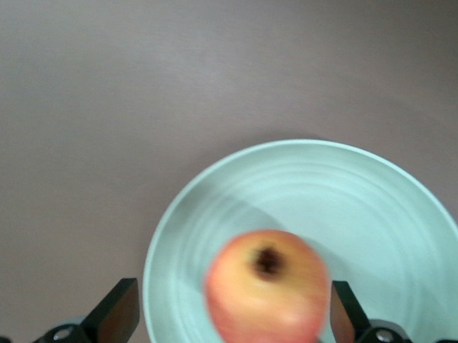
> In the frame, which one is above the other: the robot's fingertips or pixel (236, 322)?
the robot's fingertips
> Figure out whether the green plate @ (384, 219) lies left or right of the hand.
right
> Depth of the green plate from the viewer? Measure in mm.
approximately 232 mm
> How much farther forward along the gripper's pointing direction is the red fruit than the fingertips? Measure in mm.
approximately 18 mm
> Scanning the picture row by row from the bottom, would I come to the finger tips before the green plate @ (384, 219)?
yes
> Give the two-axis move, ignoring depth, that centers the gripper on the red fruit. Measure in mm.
right by 17 mm; down by 21 mm
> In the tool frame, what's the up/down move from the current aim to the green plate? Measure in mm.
up by 16 mm
